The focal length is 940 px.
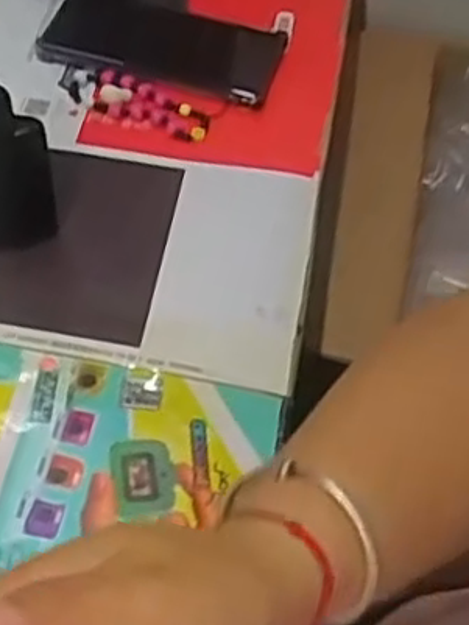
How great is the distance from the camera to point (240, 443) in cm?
49.3

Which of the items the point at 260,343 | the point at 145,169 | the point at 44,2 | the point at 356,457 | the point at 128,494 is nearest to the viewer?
the point at 356,457

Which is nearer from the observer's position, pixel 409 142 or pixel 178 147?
pixel 178 147

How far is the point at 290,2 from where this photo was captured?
72.4cm

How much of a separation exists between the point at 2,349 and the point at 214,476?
0.452ft

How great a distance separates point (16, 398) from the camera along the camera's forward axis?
499mm

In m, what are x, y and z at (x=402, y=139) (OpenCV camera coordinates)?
(0.139, -0.146, 0.804)

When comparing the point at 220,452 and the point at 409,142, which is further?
the point at 409,142

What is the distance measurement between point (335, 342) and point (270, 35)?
263 millimetres

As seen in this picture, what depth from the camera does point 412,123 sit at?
0.807 m

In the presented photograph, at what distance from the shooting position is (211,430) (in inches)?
19.50

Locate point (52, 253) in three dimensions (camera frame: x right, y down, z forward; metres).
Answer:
(-0.112, -0.036, 0.566)

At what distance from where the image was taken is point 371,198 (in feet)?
2.642

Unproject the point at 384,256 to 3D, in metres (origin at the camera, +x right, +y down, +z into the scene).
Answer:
(0.125, -0.048, 0.816)

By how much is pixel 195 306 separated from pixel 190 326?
0.56 inches

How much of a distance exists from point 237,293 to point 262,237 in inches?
1.96

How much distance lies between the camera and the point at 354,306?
80.5 cm

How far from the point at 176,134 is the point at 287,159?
0.244 ft

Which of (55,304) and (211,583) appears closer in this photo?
(211,583)

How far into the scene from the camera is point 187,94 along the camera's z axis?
0.632m

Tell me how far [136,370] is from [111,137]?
176 mm

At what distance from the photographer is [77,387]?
506 mm

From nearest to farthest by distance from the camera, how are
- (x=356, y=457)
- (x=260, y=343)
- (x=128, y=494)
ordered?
(x=356, y=457) → (x=128, y=494) → (x=260, y=343)
